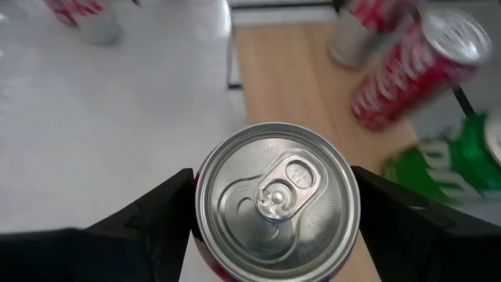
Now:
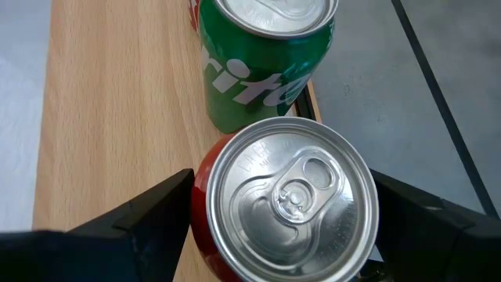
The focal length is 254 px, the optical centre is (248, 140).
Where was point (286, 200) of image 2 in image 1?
moved
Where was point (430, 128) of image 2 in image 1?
hidden
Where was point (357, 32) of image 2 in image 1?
hidden
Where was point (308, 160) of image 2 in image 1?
moved
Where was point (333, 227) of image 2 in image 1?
moved
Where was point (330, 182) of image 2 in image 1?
moved
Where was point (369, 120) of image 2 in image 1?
hidden
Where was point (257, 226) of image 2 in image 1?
moved
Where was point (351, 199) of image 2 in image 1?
moved
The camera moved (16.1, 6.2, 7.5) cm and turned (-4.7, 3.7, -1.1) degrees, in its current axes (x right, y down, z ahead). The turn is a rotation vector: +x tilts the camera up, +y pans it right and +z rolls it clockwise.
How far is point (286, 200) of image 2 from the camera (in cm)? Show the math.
In image 1: it moved, so can't triangulate
Depth by eye ≈ 7.7 cm
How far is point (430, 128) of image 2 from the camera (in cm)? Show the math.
In image 1: hidden, so can't triangulate
Depth by eye ≈ 123.1 cm
